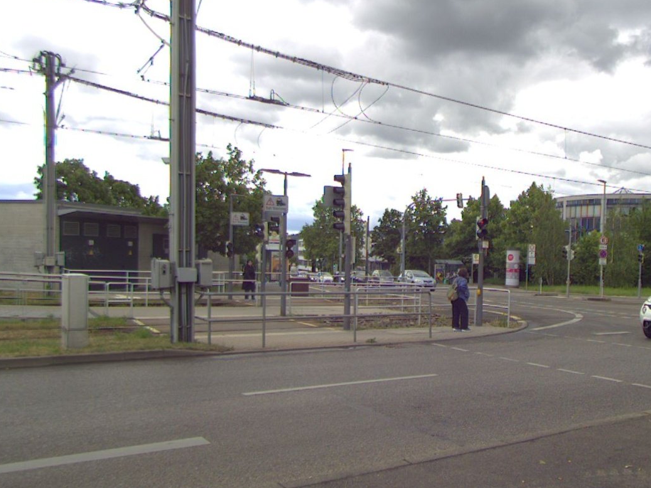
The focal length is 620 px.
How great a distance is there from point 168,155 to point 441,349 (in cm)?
593

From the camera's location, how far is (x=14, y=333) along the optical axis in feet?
42.0

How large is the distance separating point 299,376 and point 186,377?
147 centimetres

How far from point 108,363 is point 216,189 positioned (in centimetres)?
2260

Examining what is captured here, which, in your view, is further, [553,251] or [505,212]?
[505,212]

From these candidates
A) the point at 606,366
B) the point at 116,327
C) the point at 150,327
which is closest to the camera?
the point at 606,366

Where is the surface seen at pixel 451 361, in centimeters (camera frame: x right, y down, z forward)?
(201, 180, 960)

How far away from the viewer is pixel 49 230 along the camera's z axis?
23196 mm

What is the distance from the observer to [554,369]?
8.90m

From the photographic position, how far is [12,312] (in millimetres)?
15371

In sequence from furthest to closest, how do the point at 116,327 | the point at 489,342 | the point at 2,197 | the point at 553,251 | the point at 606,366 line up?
the point at 553,251 → the point at 2,197 → the point at 116,327 → the point at 489,342 → the point at 606,366

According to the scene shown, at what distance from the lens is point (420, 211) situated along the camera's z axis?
245 feet

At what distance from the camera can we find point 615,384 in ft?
25.5

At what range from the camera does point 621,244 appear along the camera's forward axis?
52443 mm

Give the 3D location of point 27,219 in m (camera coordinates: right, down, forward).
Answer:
(-12.91, -0.98, 28.26)

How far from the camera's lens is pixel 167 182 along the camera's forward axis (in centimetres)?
1142

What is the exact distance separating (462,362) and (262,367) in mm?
3165

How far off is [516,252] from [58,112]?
52.1 metres

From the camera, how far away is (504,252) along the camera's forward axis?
6432 cm

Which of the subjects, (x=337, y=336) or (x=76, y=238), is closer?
(x=337, y=336)

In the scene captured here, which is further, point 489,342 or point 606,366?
point 489,342

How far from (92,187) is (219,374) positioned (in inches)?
1879

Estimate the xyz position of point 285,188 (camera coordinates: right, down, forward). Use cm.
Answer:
(-111, -156, 1845)
